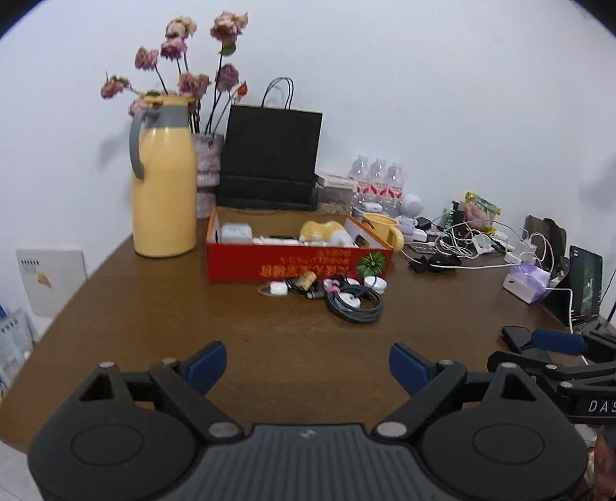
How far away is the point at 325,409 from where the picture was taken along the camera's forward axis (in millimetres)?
263

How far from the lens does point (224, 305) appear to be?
1.320 feet

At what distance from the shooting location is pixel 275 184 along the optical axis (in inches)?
29.19

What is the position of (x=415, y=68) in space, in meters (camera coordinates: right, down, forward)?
(0.355, -0.693, 0.712)

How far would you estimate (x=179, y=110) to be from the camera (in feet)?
1.398

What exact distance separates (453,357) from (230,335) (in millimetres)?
306

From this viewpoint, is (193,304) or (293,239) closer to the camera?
(193,304)

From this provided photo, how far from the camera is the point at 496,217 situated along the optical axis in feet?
3.348

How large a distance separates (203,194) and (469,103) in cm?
97.4

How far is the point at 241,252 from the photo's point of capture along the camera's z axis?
434 millimetres

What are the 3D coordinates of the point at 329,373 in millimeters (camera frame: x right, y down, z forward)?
(24, 107, 310)

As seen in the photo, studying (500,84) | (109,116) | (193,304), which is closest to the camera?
(193,304)

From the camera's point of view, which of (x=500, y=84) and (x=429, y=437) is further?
(x=500, y=84)

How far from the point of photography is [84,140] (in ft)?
2.106

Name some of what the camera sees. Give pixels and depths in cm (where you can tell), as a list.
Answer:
- brown table (154,320): 34.1 cm
- yellow plush toy (322,231): 62.7 cm
- purple tissue pack (526,283): 55.5 cm
- black paper bag (270,154): 70.3 cm
- coiled black cable (354,305)
- yellow thermos jug (164,197): 45.9 cm

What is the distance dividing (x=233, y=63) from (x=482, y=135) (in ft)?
2.984

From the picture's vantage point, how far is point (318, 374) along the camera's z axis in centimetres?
30.6

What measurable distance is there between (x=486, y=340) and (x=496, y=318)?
10.2 cm
